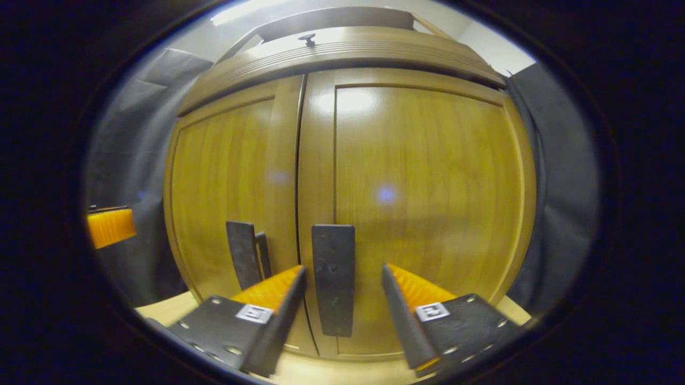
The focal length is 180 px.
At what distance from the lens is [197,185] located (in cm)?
16.4

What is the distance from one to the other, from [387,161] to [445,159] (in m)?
0.057

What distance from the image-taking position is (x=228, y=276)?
159mm

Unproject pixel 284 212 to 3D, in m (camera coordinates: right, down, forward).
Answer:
(-0.052, 0.016, 0.147)

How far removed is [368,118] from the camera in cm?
14.2

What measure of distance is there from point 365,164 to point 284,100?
0.122 metres

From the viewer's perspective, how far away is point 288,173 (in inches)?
5.75

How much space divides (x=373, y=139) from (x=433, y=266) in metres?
0.146

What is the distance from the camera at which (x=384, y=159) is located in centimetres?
14.1

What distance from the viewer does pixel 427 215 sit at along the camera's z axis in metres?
0.137

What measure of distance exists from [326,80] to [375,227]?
18.2cm

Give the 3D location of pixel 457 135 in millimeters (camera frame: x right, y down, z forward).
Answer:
(114, -69, 134)

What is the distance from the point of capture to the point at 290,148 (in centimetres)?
14.6

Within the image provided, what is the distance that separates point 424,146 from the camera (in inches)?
5.40

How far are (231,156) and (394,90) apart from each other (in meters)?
0.193

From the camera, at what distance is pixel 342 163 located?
14.4 centimetres

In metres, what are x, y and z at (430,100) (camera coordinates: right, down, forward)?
(0.091, -0.114, 0.136)

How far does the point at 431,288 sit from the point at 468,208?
96 millimetres
